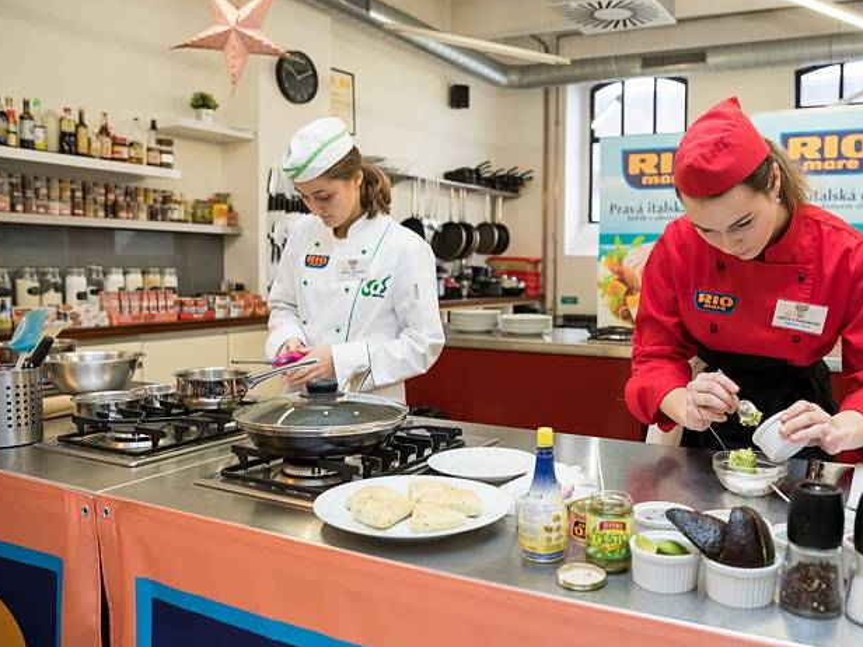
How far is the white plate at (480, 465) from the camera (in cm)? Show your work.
Edges: (427, 464), (533, 464)
Physical size ≈ 21.7 cm
Size in pixels = 533 - 427 = 106 px
Focal length ≈ 760 px
Depth = focal length × physical size / size in pixels = 760 × 21.7 / 106 = 155.6 cm
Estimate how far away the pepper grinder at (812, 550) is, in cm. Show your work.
Edges: (812, 481), (811, 618)
Physical size ≈ 17.0 cm
Size in pixels = √((812 - 811)² + (618 - 481)²) = 137 px
Depth = focal length × physical size / size in pixels = 760 × 17.0 / 137 = 94.3 cm
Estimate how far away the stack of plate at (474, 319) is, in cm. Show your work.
Edges: (448, 319), (498, 320)
Physical size ≈ 28.2 cm
Size in pixels = √((498 - 448)² + (320 - 319)²) = 50 px
Depth = focal length × physical size / size in pixels = 760 × 28.2 / 50 = 428.6 cm
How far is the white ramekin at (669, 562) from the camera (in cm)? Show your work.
Edges: (630, 562), (699, 562)
Physical size ≈ 9.2 cm
Size in pixels = 699 - 630 = 69 px
Depth = focal length × physical size / size in pixels = 760 × 9.2 / 69 = 101.3 cm
